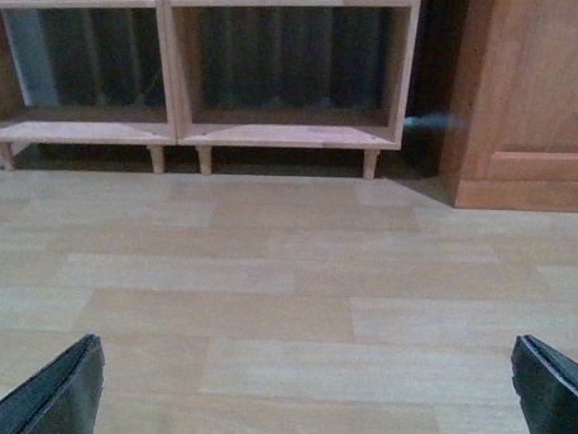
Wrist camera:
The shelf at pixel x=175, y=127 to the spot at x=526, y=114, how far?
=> 87.1 cm.
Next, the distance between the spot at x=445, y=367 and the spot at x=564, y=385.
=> 77.4 cm.
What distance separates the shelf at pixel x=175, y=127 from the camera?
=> 137.3 cm.
